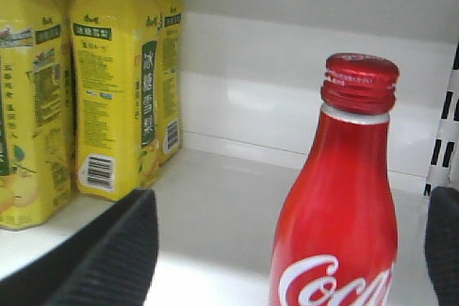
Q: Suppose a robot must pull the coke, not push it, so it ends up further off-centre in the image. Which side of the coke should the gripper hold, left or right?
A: right
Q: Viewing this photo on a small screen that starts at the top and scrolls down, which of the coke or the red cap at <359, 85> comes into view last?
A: the coke
